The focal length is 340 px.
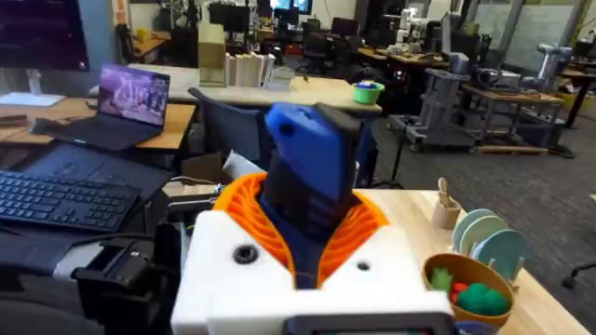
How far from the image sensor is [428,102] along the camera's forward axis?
4119 millimetres

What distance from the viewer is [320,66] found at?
5.208 m

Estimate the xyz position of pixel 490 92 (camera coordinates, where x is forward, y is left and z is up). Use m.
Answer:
(4.037, -2.229, 0.828)

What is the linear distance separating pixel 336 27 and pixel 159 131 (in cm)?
462.0

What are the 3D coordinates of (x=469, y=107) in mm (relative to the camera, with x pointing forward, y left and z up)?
(4790, -2356, 772)

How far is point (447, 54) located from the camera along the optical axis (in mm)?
4245

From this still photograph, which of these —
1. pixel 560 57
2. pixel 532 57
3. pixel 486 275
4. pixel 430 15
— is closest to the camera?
pixel 486 275

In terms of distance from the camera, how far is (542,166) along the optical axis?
3.949 metres

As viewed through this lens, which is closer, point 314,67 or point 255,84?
point 255,84

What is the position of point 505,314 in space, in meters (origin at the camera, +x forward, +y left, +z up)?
(0.491, -0.293, -0.220)

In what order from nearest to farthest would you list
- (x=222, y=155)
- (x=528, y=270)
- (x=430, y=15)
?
(x=222, y=155) → (x=528, y=270) → (x=430, y=15)

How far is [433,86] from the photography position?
409.6 cm

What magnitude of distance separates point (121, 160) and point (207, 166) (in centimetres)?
34.9

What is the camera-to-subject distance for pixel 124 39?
2855 millimetres

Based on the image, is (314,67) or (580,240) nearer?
(580,240)

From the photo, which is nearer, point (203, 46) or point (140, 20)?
point (203, 46)

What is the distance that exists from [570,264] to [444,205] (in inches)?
82.46

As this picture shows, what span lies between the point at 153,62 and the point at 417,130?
3171mm

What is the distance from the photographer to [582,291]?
2.033m

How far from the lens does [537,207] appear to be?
299.2 cm

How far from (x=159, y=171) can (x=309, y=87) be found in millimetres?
2028

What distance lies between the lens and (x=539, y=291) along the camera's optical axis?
68.2 cm

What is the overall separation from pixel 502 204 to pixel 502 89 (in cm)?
190.6
